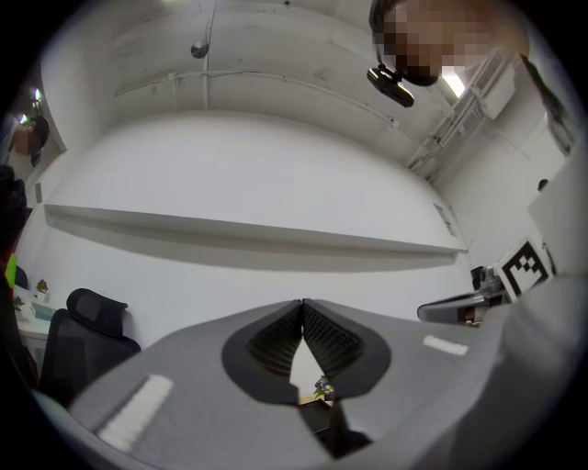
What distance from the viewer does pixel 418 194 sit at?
133.2cm

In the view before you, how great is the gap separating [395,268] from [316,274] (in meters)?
0.595

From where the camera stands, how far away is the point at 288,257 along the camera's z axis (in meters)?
0.680

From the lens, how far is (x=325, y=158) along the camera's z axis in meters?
1.017

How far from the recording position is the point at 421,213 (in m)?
1.082

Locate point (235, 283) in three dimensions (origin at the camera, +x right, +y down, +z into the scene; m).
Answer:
(-0.266, 0.219, 0.560)

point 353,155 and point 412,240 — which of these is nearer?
point 412,240

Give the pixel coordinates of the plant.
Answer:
[322,390]

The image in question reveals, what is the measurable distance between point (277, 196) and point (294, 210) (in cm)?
11.4

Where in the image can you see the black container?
(317, 418)

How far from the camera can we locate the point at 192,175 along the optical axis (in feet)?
1.965

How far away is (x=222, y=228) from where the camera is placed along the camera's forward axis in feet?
1.868

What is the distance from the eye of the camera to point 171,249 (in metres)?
0.538

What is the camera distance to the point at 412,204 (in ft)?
3.649

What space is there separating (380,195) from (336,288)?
0.807 metres

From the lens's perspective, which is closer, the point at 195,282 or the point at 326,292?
the point at 195,282

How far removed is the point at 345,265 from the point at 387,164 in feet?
5.048

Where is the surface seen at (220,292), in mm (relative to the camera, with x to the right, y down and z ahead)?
(-326, 253, 523)
